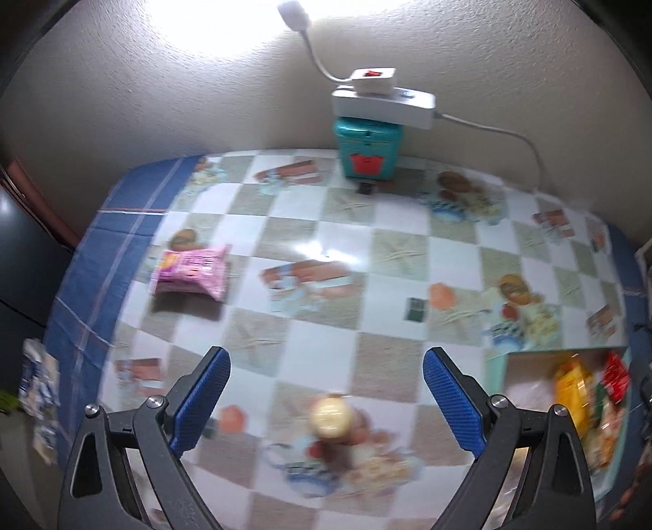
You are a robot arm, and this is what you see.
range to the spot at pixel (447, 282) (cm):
24.3
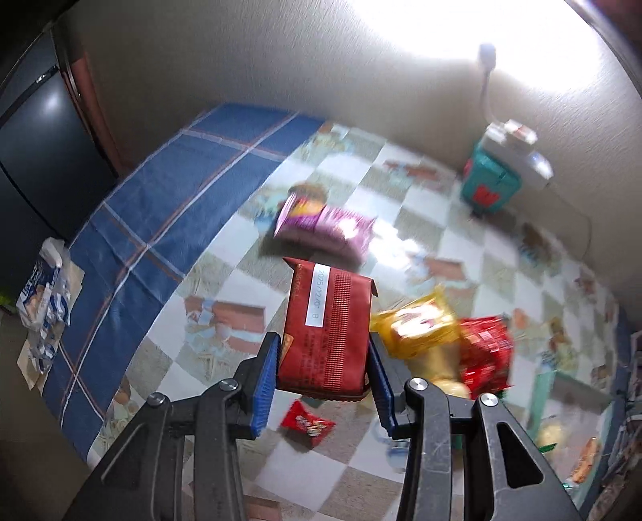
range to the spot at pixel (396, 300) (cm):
25.0
